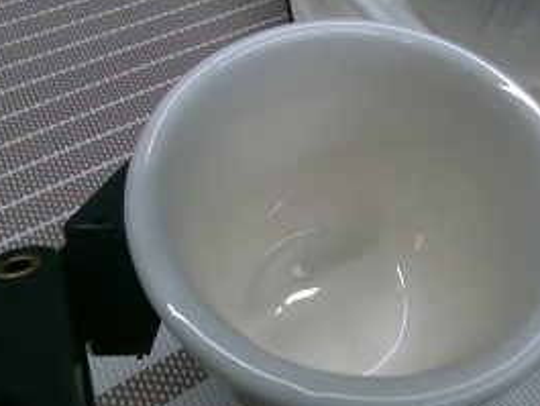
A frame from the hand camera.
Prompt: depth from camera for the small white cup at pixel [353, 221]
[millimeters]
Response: Around 115 mm.

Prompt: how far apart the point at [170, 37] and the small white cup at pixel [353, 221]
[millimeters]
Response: Around 126 mm.

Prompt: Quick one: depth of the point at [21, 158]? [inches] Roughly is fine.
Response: Around 6 in.

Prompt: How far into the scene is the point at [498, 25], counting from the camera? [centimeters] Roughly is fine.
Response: Around 12 cm.

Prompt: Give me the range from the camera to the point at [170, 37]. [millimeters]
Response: Around 192 mm.

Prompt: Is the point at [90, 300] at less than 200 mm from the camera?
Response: Yep.

